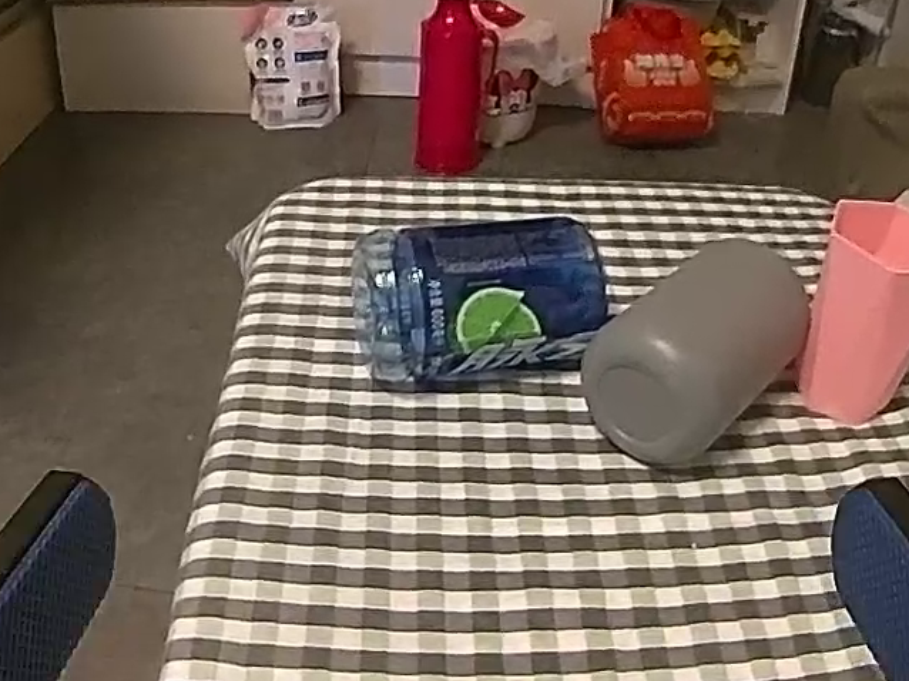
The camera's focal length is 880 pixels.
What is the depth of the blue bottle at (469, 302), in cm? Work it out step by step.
Actual size ≈ 11.4 cm
Edges: (354, 310), (605, 294)
Apparent size = √((605 − 354)² + (310 − 294)²) = 252 px
Depth = focal length × actual size / apparent size = 880 × 11.4 / 252 = 39.8 cm
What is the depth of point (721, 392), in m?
0.345
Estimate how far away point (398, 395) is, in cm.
40.2
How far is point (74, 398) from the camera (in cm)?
108.6
